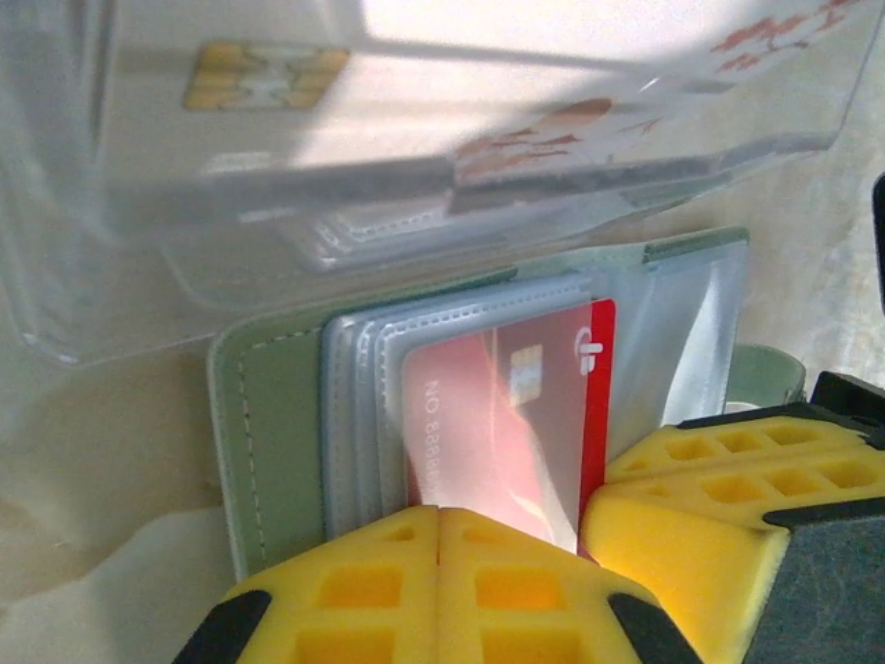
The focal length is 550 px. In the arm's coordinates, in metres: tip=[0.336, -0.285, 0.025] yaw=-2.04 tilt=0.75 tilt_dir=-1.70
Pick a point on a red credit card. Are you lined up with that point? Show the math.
Red credit card: pixel (505, 404)
Spot straight below the gripper: (395, 506)
Gap right in the picture ≈ 0.016 m
Gap up in the picture ≈ 0.020 m
Picture right, in the arm's axes = (cos(yaw), sin(yaw)) = (cos(-2.04), sin(-2.04)) = (-0.452, -0.892)
Picture up, in the arm's axes = (-sin(yaw), cos(yaw)) = (0.892, -0.452)
Move = gap right × picture right + gap up × picture up = 0.016 × (-0.452, -0.892) + 0.020 × (0.892, -0.452) = (0.011, -0.023) m
New position = tip + move = (0.336, -0.285) + (0.011, -0.023) = (0.347, -0.308) m
Distance to move = √(0.011² + (-0.023)²) = 0.025 m
Lined up (within 0.02 m)? 0.025 ≥ 0.02, so no
